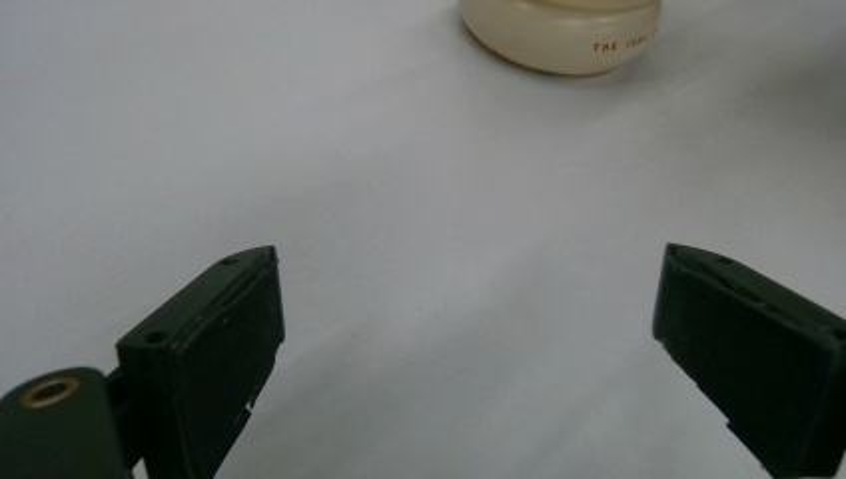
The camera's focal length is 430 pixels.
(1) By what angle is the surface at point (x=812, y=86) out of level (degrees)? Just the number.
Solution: 0
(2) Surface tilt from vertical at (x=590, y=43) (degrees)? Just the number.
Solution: 8
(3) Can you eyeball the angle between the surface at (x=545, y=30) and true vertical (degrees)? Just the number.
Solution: 10
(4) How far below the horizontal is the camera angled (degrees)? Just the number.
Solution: 55
